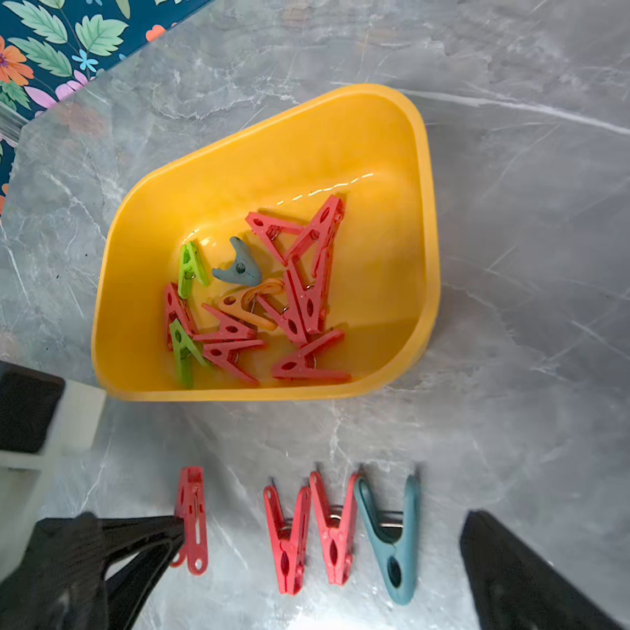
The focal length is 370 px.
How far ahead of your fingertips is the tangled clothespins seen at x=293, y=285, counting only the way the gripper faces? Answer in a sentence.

Along the tool axis, the tangled clothespins seen at x=293, y=285 sits beyond the tool tip by 0.181 m.

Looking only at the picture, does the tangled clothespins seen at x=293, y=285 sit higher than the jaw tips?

Yes.

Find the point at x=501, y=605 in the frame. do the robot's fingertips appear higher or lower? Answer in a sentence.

In the frame, the robot's fingertips appear higher than the point at x=501, y=605.

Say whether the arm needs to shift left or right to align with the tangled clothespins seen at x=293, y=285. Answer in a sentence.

Aligning the TCP with the tangled clothespins seen at x=293, y=285 requires a shift to the right.

